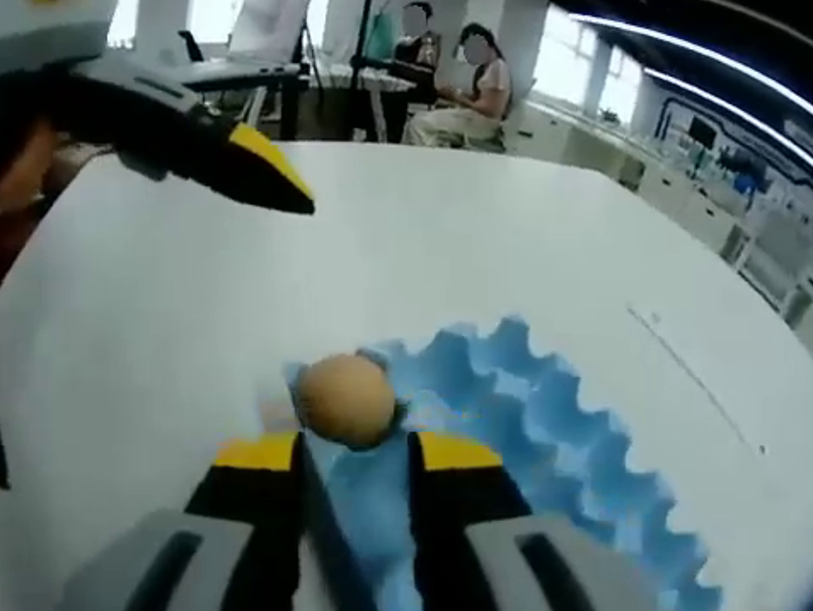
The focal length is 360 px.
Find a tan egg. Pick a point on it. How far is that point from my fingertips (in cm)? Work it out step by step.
Where the fingertips would meet: at (387, 414), depth ≈ 12.8 cm
Tan egg: at (343, 391), depth ≈ 12.9 cm
Ahead = object depth - fingertip depth = 12.9 - 12.8 = 0.1 cm
Right of the fingertips ≈ -1.7 cm
Down from the fingertips ≈ -0.9 cm
Total distance = √(ahead² + right² + down²) = √(0.1² + (-1.7)² + (-0.9)²) = 1.9 cm
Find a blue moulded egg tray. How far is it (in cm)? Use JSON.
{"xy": [483, 389], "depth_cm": 16.2}
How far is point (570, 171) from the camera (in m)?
0.733
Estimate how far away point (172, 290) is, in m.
0.227
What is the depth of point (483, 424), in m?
0.149
